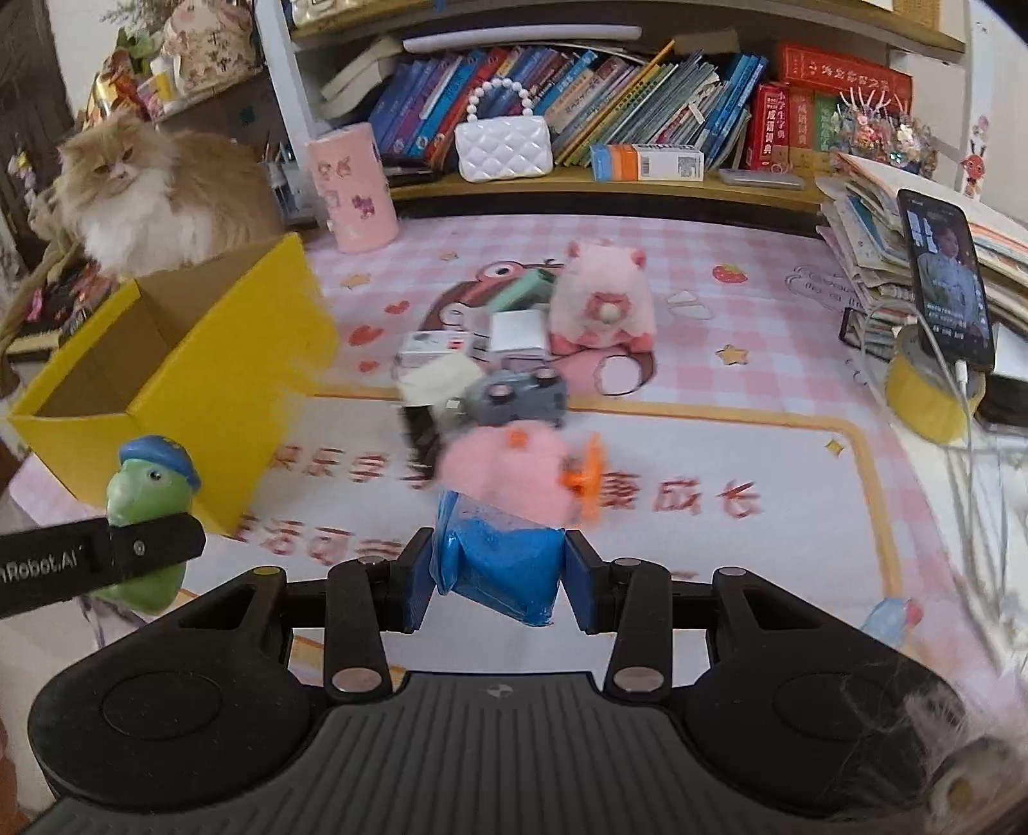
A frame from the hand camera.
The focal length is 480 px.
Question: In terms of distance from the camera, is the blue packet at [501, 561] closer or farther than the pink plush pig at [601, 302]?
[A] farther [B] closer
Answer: [B] closer

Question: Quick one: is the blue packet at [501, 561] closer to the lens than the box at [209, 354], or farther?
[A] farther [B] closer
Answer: [B] closer

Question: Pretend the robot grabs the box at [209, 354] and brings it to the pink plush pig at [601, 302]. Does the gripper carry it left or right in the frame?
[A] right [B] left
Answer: [A] right

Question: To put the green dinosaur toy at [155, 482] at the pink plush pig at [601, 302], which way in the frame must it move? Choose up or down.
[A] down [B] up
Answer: [B] up

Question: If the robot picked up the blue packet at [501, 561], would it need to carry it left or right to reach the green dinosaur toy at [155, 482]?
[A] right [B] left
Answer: [B] left

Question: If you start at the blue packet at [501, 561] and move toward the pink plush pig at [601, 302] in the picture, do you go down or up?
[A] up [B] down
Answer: [A] up

